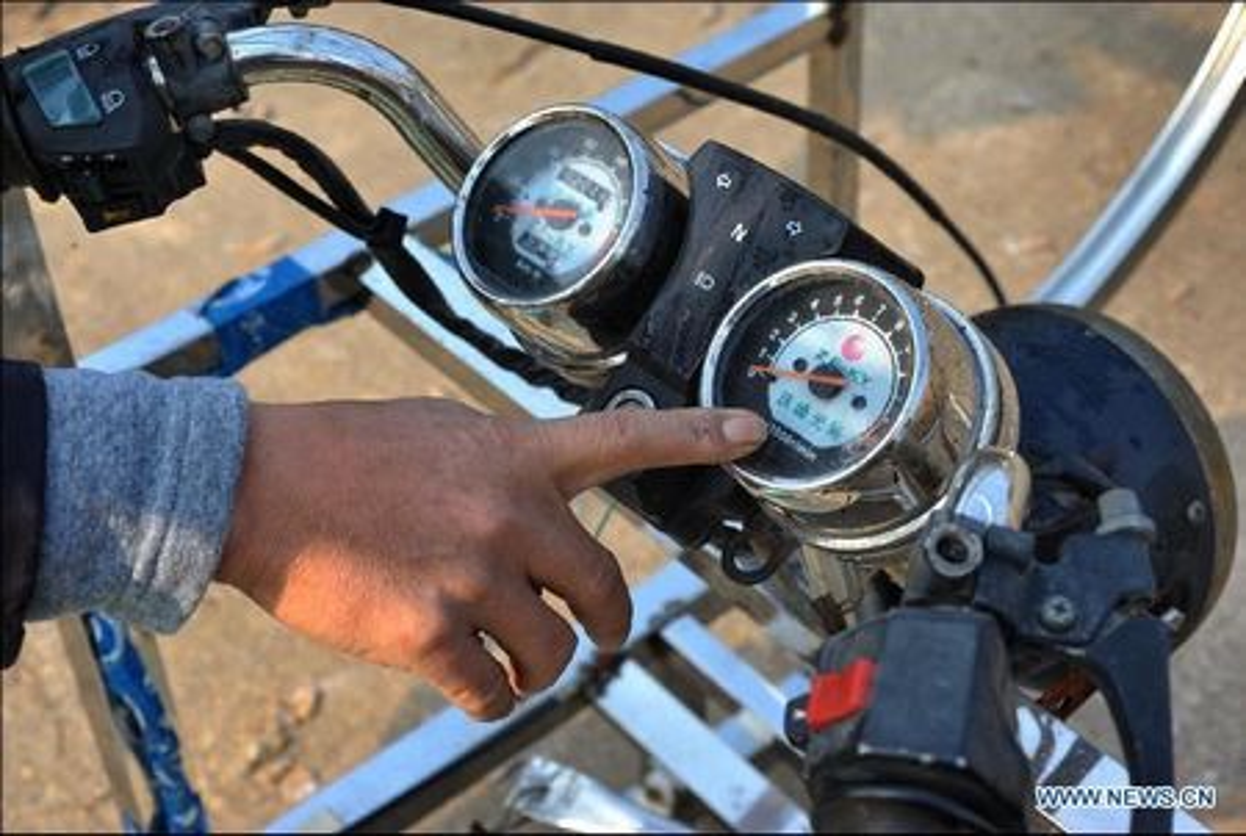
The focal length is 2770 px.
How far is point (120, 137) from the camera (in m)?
1.01
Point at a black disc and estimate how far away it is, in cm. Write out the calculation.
Pixel: (1128, 435)
Edges: (1028, 305), (1228, 577)
Size in the image = √((1228 - 1028)² + (577 - 305)²) = 338 px
True size ≈ 12.7 cm
Distance = focal length · true size / size in the image = 2770 · 12.7 / 338 = 104.1 cm
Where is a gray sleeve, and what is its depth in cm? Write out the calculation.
Pixel: (137, 494)
Edges: (109, 613), (161, 380)
Size in the image = √((161 - 109)² + (613 - 380)²) = 239 px
True size ≈ 7.9 cm
Distance = focal length · true size / size in the image = 2770 · 7.9 / 239 = 91.6 cm
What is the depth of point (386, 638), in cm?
93.3
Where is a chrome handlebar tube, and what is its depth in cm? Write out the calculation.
Pixel: (364, 84)
Edges: (236, 31), (480, 148)
Size in the image = √((480 - 236)² + (148 - 31)²) = 271 px
True size ≈ 10.2 cm
Distance = focal length · true size / size in the image = 2770 · 10.2 / 271 = 104.3 cm
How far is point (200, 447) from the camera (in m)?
0.92
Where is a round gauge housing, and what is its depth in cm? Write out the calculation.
Pixel: (856, 400)
Edges: (743, 297), (948, 485)
Size in the image = √((948 - 743)² + (485 - 297)²) = 278 px
True size ≈ 9.5 cm
Distance = focal length · true size / size in the image = 2770 · 9.5 / 278 = 94.7 cm
